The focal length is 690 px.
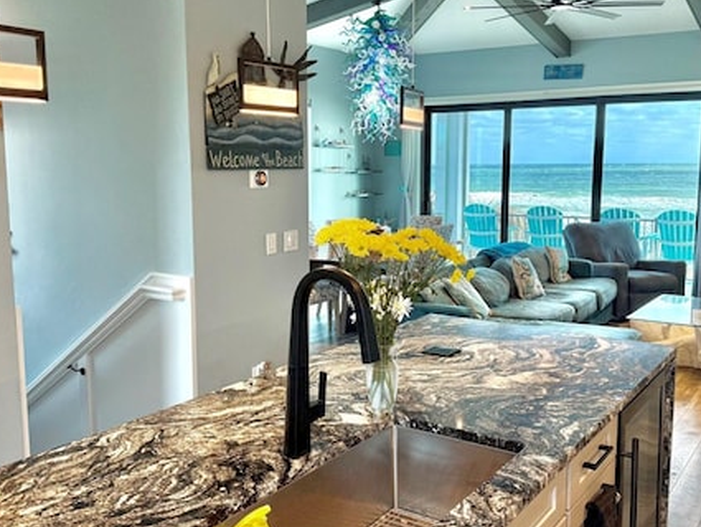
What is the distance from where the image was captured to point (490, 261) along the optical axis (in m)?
6.13

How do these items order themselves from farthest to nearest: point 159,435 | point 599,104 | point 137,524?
1. point 599,104
2. point 159,435
3. point 137,524

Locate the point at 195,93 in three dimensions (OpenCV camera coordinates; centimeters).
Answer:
(-75, -82, 337)

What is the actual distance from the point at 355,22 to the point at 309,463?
18.8ft

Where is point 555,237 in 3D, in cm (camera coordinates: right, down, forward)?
(259, -33, 870)

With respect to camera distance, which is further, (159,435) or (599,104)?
(599,104)

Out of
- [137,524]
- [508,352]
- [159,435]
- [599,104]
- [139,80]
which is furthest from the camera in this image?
[599,104]

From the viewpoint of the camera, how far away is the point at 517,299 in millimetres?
5808

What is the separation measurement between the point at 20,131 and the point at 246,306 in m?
1.69

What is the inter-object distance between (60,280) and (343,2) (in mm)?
3892

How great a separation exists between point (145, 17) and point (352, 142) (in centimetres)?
570

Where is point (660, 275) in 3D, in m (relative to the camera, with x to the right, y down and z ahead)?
(3.18, 0.12, 7.02)

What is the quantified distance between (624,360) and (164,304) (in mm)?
2231

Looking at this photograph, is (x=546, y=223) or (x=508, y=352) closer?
(x=508, y=352)

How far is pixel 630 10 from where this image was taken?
7.11 meters

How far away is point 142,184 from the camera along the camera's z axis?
141 inches

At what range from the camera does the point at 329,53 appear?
8.52 metres

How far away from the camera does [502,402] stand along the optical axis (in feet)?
6.40

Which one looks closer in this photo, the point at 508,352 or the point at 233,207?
the point at 508,352

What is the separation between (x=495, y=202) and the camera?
908cm

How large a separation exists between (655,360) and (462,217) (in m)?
7.13

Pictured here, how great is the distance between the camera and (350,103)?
8.87 metres

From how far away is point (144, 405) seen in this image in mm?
3725
